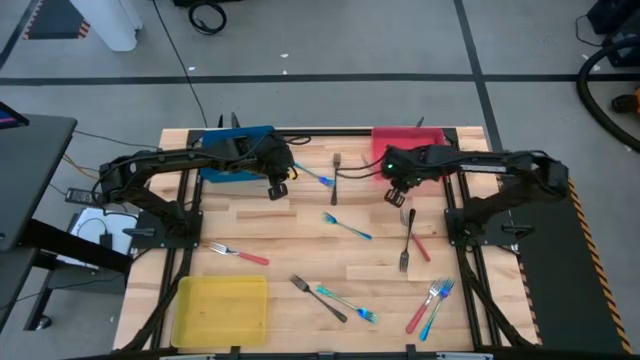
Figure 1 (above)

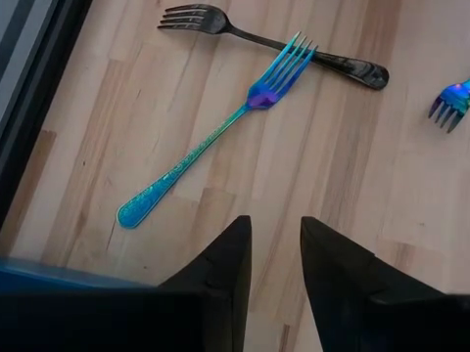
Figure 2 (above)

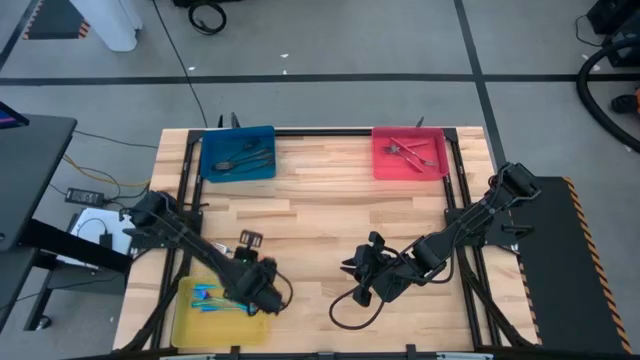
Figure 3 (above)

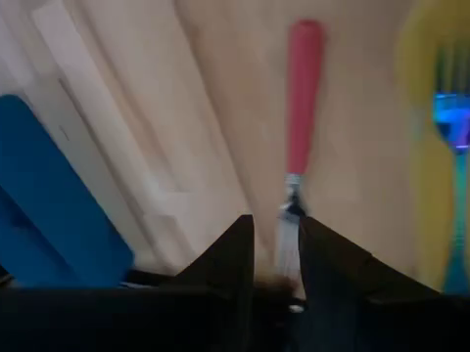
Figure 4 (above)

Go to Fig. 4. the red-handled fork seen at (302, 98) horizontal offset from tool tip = 1.9 cm right.
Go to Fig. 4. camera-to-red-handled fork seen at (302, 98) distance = 19.6 cm.
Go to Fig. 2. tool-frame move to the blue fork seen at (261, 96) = 0.5 cm left, then 3.1 cm up, then 16.8 cm forward.
